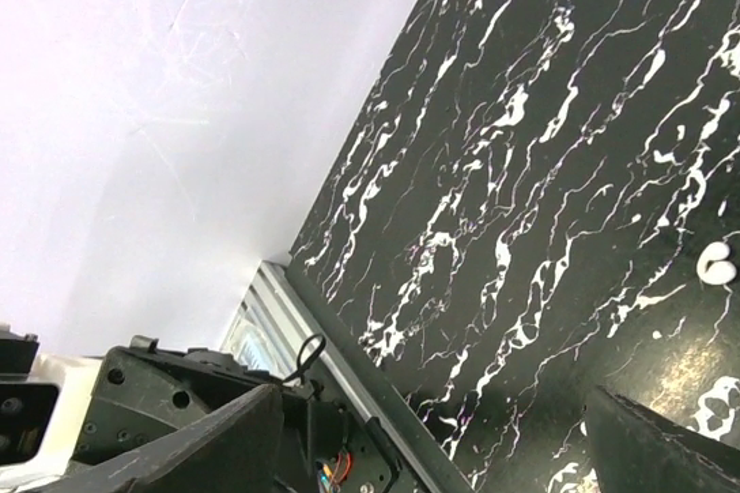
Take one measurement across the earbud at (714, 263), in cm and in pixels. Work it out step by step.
Real span ≈ 2.8 cm
Endpoints: (708, 245), (722, 285)
Apparent span = √((722 − 708)² + (285 − 245)²) = 42 px
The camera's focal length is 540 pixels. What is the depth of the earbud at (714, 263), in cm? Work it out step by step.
Distance from the camera = focal length × real span / apparent span = 540 × 2.8 / 42 = 36.0 cm
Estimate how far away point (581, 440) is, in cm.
39.9
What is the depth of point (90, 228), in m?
0.62
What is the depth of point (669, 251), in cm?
37.7
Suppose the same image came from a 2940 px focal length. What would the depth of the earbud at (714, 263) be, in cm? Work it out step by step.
Distance from the camera = focal length × real span / apparent span = 2940 × 2.8 / 42 = 196.0 cm
